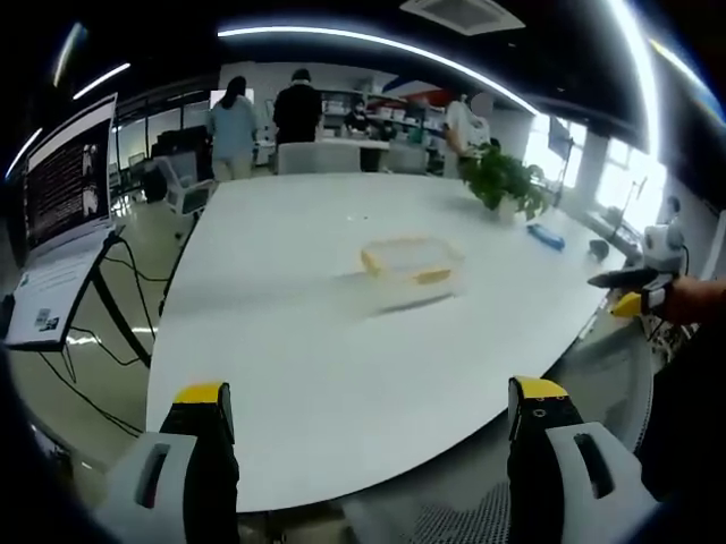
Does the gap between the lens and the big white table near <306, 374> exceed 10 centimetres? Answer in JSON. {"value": true}
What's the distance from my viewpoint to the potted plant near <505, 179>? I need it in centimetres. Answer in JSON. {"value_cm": 74.4}
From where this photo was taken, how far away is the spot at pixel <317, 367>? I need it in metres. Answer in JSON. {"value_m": 0.288}
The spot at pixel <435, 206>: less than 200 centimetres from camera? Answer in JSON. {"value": true}
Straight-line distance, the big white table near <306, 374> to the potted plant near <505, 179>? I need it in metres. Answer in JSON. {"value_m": 0.881}
